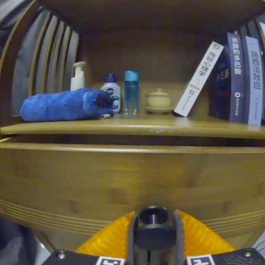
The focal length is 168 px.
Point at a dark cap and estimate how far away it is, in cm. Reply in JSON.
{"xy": [111, 78], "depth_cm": 42.9}
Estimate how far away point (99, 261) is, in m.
0.067
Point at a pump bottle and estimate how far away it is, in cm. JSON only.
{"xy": [77, 76], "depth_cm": 39.8}
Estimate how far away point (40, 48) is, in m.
0.237
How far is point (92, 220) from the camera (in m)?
0.163
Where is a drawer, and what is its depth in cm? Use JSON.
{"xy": [148, 179], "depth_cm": 15.1}
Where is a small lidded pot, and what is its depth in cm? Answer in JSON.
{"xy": [158, 99], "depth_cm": 41.7}
